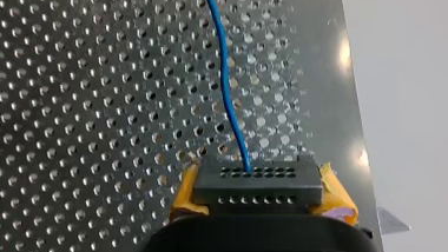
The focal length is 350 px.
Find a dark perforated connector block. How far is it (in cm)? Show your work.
Pixel: (280, 189)
Edges: (194, 185), (321, 184)
Size in pixels = √((321 - 194)² + (185 - 184)²) = 127 px
Real size ≈ 3.9 cm
Distance = focal length · real size / size in pixels = 350 · 3.9 / 127 = 10.7 cm
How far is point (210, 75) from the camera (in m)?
0.34
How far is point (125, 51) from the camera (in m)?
0.34
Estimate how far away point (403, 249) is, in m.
0.34
